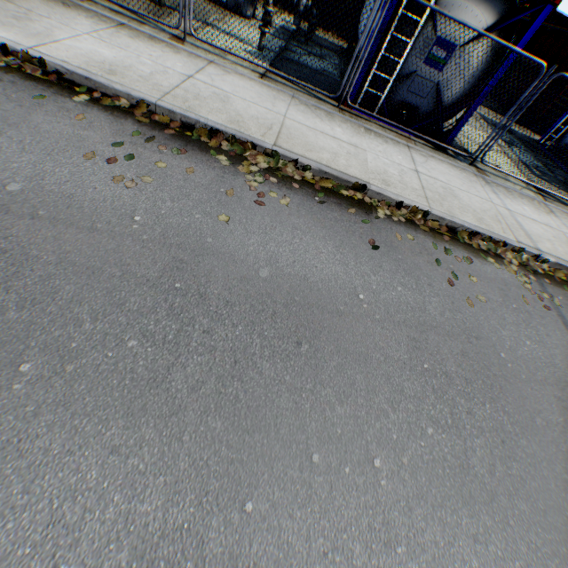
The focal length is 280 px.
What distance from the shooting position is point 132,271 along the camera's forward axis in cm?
264

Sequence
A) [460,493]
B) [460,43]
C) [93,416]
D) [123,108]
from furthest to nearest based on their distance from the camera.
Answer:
[460,43]
[123,108]
[460,493]
[93,416]

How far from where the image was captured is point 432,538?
6.77 ft

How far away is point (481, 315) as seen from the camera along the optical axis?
12.8 ft

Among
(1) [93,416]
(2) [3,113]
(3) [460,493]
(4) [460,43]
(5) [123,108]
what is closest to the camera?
(1) [93,416]

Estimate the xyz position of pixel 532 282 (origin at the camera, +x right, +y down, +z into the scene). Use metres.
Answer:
(4.34, -0.02, 4.95)

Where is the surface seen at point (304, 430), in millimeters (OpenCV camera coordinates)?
(165, 1163, 2248)

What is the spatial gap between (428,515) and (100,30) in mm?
8529

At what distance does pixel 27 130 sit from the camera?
3355 mm

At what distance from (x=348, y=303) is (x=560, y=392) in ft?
9.32

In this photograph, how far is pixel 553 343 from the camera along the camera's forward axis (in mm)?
4031

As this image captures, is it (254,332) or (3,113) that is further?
(3,113)

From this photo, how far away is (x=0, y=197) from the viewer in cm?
269

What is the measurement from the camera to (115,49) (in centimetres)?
502

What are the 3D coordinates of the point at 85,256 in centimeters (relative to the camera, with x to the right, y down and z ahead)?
(-181, -25, 259)

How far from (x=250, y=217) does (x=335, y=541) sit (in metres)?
3.20

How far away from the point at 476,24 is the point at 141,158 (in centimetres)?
716

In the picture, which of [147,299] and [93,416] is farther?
[147,299]

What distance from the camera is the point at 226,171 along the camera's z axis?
13.5 feet

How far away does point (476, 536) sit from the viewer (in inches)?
85.2

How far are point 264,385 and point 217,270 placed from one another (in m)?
1.27

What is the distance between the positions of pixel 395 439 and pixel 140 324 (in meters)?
2.37

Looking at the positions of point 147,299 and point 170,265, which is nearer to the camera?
point 147,299
